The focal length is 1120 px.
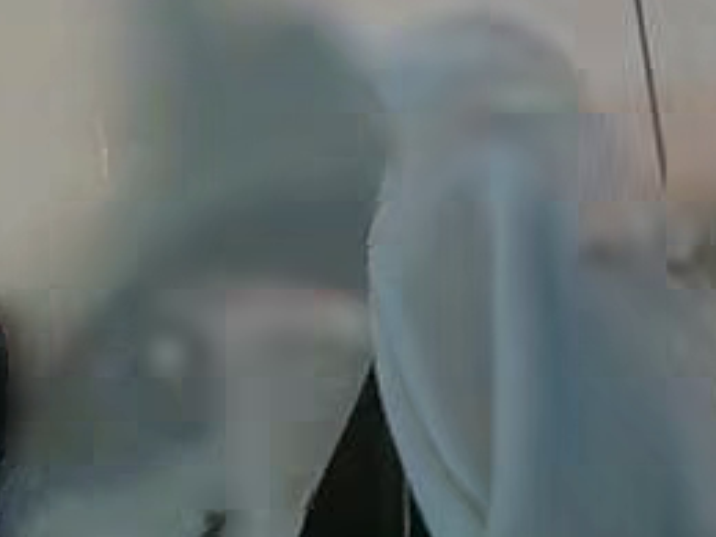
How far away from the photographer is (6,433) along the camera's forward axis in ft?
2.100

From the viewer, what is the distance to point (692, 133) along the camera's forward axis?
626 millimetres

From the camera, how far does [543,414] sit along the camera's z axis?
0.072 meters

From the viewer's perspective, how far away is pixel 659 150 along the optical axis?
2.059 feet

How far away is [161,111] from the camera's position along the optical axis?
24.72 inches

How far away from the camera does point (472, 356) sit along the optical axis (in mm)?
77

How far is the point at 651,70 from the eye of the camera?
62.4 centimetres

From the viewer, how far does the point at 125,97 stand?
2.059ft

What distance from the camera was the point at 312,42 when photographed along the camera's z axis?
623 mm
